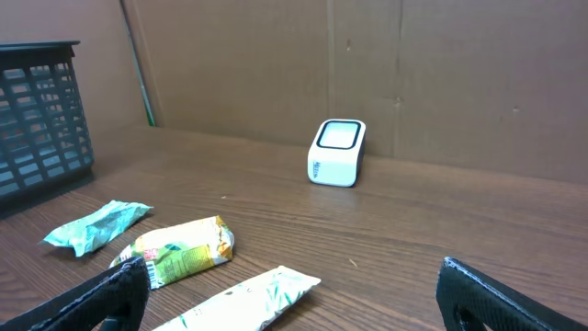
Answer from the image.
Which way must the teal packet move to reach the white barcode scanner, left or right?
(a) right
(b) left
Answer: a
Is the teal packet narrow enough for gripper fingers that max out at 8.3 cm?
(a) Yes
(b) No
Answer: a
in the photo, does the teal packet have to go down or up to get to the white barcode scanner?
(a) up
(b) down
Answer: a
